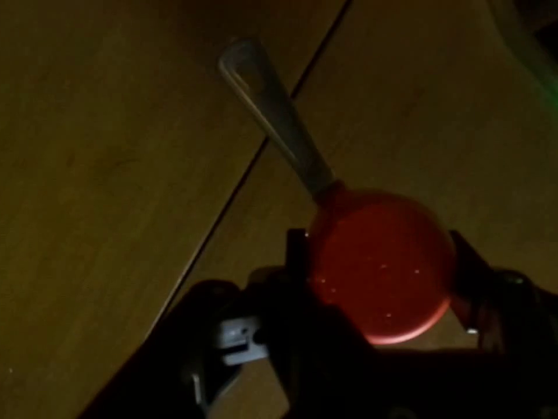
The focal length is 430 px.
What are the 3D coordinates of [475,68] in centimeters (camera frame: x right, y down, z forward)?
(10.2, -7.3, 21.8)

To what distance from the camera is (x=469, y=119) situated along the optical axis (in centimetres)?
22.4

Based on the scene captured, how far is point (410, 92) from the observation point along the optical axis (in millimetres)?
217

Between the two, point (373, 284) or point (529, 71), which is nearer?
point (373, 284)

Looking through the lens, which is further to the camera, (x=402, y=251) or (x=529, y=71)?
(x=529, y=71)

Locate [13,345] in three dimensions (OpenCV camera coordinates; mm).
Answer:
(-134, 69, 221)

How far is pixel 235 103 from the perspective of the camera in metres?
0.208

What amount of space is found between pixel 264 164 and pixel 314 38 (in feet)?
0.215

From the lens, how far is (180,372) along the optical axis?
3.45 inches

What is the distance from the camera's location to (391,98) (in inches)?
8.53

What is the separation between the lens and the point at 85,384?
0.755 feet

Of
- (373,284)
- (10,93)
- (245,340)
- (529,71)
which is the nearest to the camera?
(245,340)

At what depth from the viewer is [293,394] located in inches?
3.85

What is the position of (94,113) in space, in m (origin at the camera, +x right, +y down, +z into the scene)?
(-0.086, -0.045, 0.203)

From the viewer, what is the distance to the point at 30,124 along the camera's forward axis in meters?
0.200

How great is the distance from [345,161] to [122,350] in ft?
0.505

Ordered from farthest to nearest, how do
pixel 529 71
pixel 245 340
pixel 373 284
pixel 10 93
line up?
pixel 529 71 → pixel 10 93 → pixel 373 284 → pixel 245 340

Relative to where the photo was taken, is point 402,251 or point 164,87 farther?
point 164,87

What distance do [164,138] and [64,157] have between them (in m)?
0.047

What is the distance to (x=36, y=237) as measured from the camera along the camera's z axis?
21.1 cm

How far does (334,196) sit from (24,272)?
160 mm

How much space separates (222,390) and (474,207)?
7.09 inches

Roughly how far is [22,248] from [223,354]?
147mm
